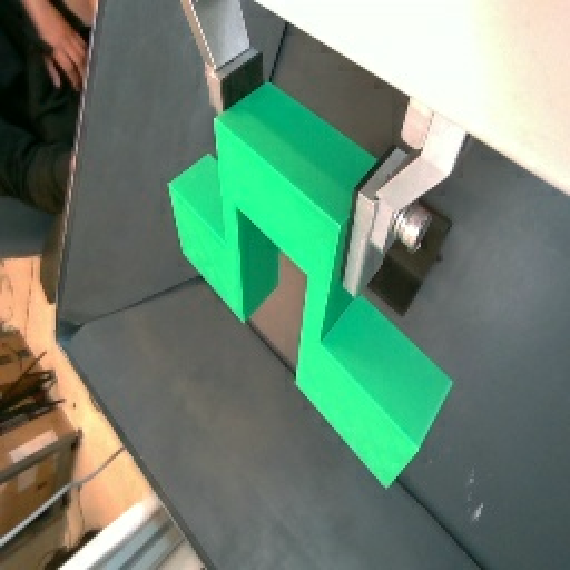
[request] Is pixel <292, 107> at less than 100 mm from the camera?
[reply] No.
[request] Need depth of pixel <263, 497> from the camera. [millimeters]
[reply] About 436 mm.
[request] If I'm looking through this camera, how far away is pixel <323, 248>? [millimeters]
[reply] About 121 mm.
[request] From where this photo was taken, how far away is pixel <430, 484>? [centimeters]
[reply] About 41.7 cm.
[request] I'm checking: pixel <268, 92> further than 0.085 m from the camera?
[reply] Yes.
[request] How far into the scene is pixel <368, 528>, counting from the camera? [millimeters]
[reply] About 417 mm.
